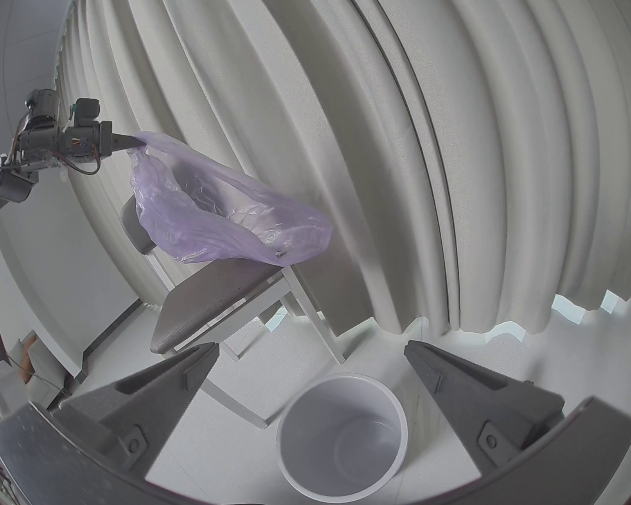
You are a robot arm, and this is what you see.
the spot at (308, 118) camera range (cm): 37.4
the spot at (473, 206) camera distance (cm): 31.9
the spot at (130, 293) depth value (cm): 217.6
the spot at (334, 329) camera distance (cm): 69.6
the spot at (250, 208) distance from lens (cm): 32.8
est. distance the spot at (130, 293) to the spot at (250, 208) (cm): 316.4
